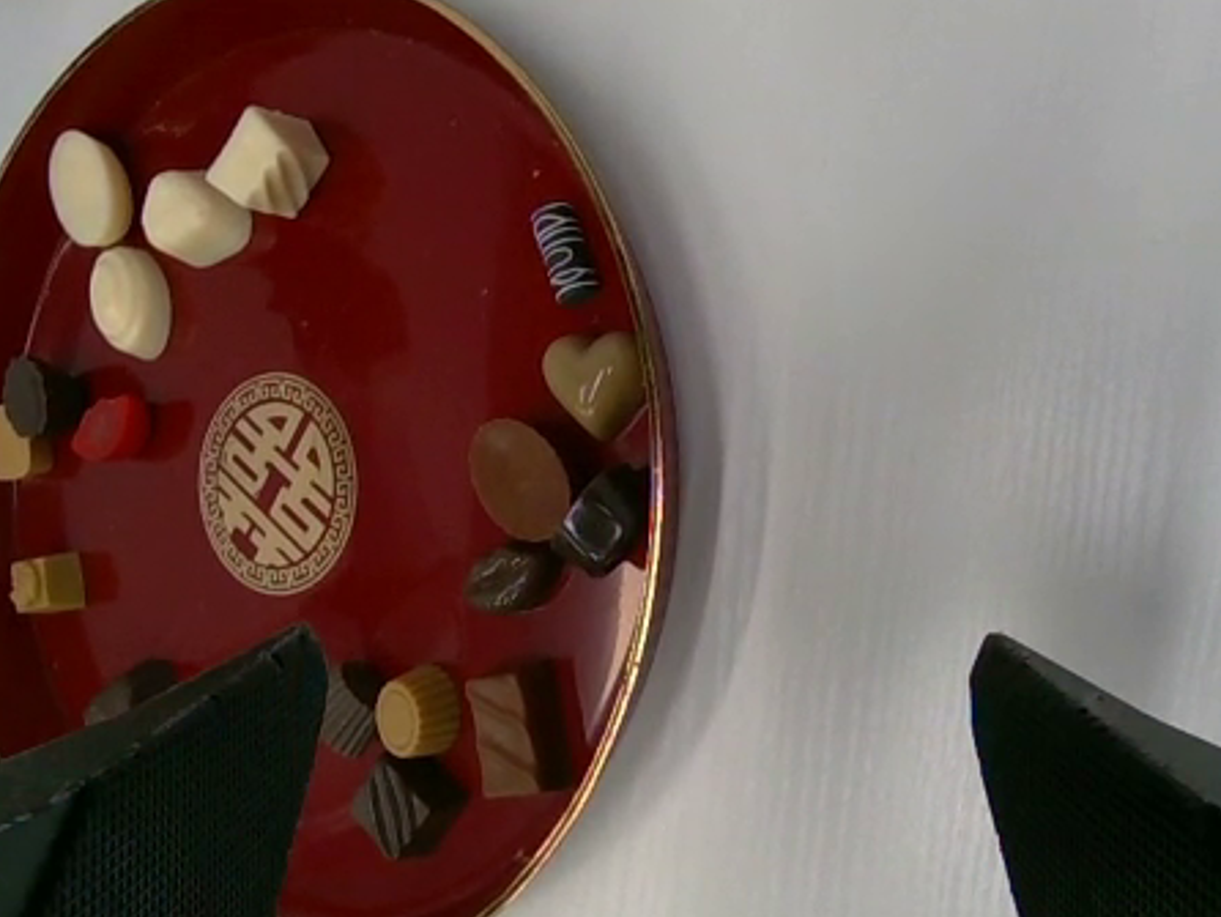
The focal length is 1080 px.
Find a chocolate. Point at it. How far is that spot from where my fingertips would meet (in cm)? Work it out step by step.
Where the fingertips would meet: at (643, 657), depth ≈ 14.9 cm
Chocolate: at (406, 803), depth ≈ 29.7 cm
Ahead = object depth - fingertip depth = 29.7 - 14.9 = 14.8 cm
Right of the fingertips ≈ -6.9 cm
Down from the fingertips ≈ 5.9 cm
Straight-line distance = √(ahead² + right² + down²) = √(14.8² + (-6.9)² + 5.9²) = 17.4 cm
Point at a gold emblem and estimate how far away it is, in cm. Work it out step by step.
Location: (280, 461)
Edge pixels: (277, 373), (277, 592)
Apparent size = 592 - 373 = 219 px
Real size ≈ 6.9 cm
Depth = focal length · real size / apparent size = 1080 · 6.9 / 219 = 34.0 cm
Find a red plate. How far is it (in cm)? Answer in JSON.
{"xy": [401, 296], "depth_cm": 31.1}
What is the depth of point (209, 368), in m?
0.350
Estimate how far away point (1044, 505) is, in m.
0.234
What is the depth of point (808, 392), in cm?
25.9
